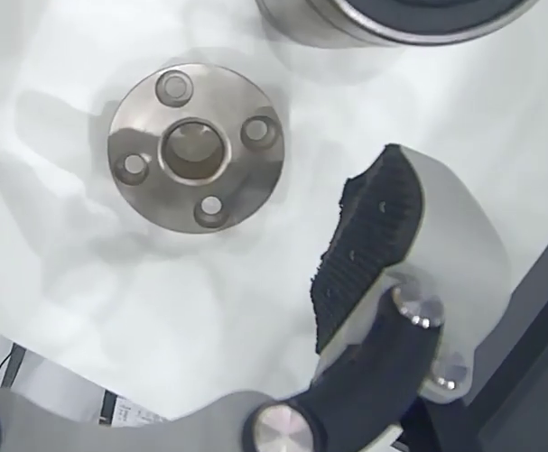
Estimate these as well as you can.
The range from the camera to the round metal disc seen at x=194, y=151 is 6 inches.
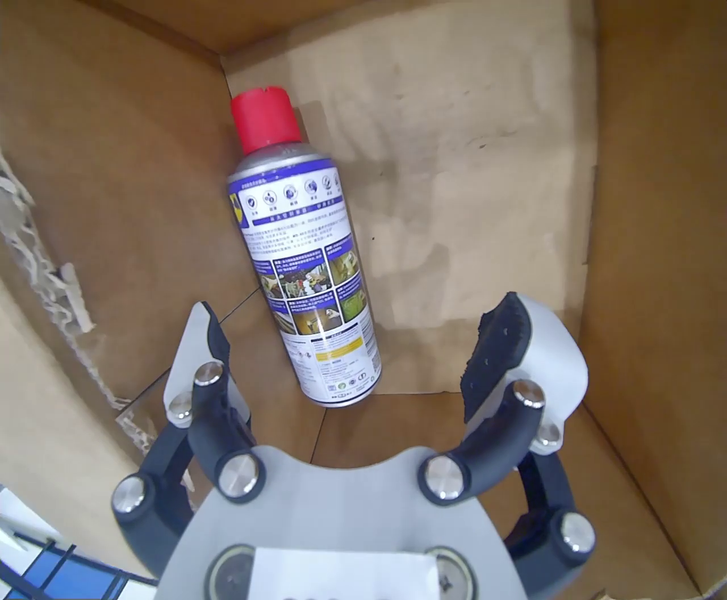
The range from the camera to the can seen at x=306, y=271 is 6 inches.
